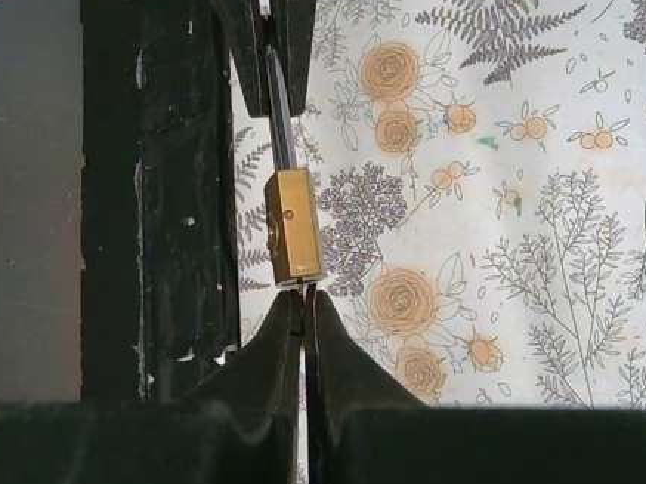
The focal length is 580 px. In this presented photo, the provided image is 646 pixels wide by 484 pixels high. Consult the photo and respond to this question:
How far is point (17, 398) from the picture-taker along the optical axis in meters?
0.439

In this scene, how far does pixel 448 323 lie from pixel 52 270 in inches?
11.87

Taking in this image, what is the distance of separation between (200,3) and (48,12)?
152mm

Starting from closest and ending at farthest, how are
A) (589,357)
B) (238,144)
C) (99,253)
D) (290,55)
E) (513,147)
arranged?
(290,55), (589,357), (513,147), (238,144), (99,253)

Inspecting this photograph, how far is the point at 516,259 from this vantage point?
331 mm

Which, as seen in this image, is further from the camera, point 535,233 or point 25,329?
point 25,329

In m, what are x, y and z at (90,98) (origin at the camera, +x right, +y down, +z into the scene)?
(-0.184, -0.114, 0.453)

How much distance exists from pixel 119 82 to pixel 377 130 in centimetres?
21.5

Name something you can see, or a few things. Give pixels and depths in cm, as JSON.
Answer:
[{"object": "shackle", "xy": [278, 133], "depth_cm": 14.9}, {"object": "small brass padlock", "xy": [294, 230], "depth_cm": 13.6}]

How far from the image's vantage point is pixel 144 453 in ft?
0.107

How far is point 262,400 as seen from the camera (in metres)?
0.080

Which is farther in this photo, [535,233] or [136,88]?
[136,88]

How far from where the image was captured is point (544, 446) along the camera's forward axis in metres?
0.033

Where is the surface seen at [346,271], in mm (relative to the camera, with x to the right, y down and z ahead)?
(15, 18, 363)

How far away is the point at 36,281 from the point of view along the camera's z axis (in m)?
0.448

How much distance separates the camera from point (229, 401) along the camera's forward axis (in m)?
0.079

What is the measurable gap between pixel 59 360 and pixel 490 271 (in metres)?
0.315

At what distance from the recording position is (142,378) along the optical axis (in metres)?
0.400
